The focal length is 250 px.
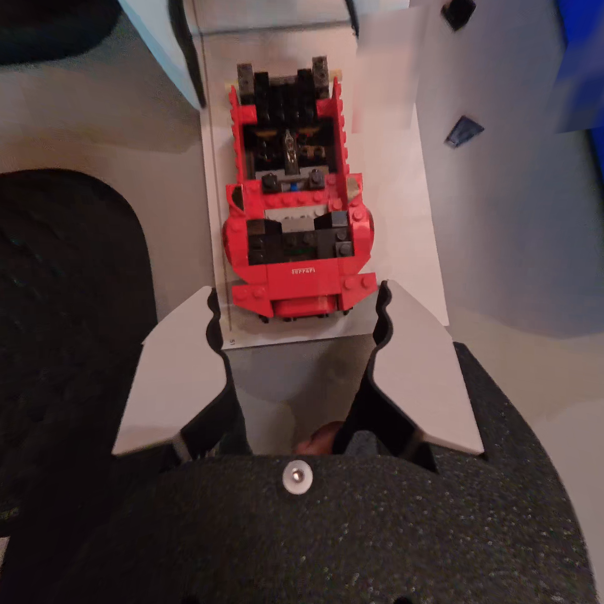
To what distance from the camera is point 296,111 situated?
136 mm

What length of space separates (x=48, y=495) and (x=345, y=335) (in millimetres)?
122

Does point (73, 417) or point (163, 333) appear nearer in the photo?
point (163, 333)

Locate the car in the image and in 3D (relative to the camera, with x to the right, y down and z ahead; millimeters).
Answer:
(294, 196), at (-4, -55, 132)

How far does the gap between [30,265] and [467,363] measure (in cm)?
19.9

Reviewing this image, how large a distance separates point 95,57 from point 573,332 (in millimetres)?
326

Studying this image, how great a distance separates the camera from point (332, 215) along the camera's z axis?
12.2 cm

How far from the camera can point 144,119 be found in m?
0.15

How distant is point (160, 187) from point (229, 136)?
0.05 metres

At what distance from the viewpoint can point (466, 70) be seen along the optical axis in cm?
15.4

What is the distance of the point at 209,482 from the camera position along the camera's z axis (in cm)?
4.9

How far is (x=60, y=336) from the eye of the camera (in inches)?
4.96

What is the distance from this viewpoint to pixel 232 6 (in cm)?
15.3

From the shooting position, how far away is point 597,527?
13.7 cm

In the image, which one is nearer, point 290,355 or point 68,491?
point 68,491

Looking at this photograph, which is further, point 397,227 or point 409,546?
point 397,227

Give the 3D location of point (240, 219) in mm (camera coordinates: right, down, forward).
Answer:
(-29, -39, 120)

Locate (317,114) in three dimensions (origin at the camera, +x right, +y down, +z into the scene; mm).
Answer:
(8, -101, 137)
